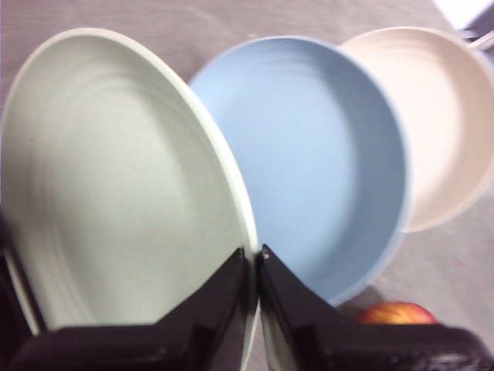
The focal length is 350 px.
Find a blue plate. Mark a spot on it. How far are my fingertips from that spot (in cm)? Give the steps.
Where the fingertips would meet: at (252, 257), depth ≈ 13.3 cm
Blue plate: at (307, 124), depth ≈ 26.5 cm
Forward = object depth − fingertip depth = 26.5 − 13.3 = 13.2 cm
Right of the fingertips ≈ 4.1 cm
Down from the fingertips ≈ -7.4 cm
Straight-line distance = √(forward² + right² + down²) = √(13.2² + 4.1² + (-7.4)²) = 15.7 cm
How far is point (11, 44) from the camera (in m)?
0.338
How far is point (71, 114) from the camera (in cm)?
17.7
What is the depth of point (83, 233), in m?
0.203
